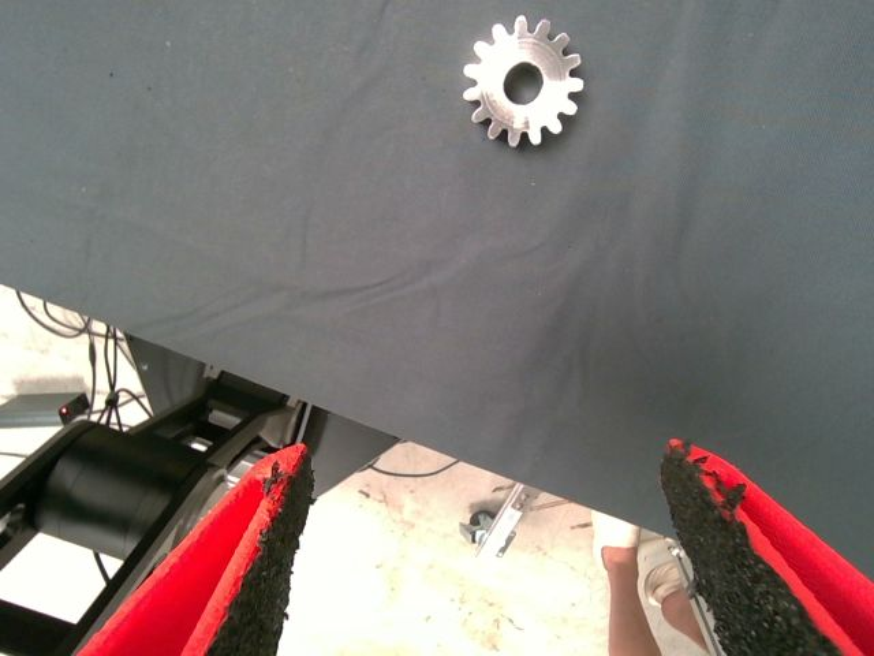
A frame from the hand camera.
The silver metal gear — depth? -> Approximately 0.231 meters.
